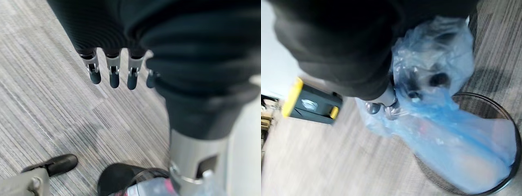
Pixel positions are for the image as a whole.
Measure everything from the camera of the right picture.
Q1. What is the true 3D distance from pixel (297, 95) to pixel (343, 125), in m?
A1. 0.456 metres

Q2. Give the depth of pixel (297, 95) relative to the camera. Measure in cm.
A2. 104.9 centimetres

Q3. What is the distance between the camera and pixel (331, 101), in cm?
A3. 124.1 centimetres

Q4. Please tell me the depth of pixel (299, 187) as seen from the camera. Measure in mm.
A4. 1217 millimetres

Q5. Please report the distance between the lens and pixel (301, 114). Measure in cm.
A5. 110.2 centimetres

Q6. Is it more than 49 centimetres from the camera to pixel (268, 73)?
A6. yes

